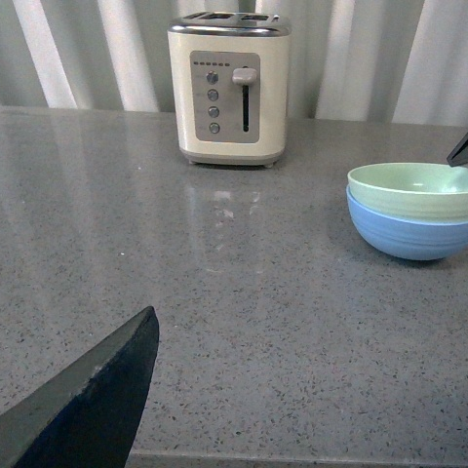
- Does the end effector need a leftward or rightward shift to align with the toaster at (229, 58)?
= left
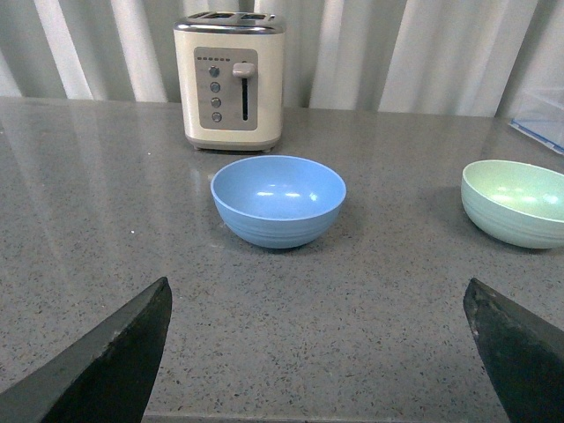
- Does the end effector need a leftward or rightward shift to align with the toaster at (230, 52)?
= left
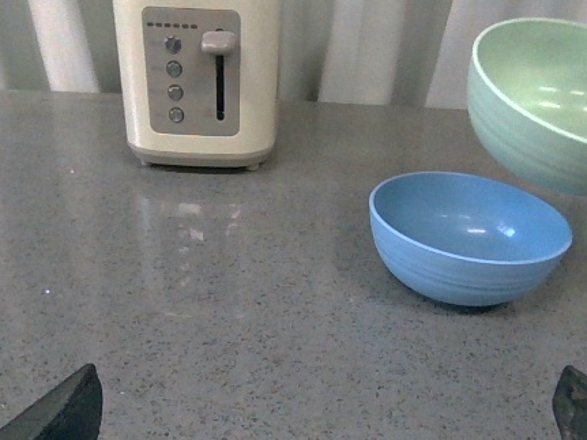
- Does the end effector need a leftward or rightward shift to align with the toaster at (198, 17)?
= left
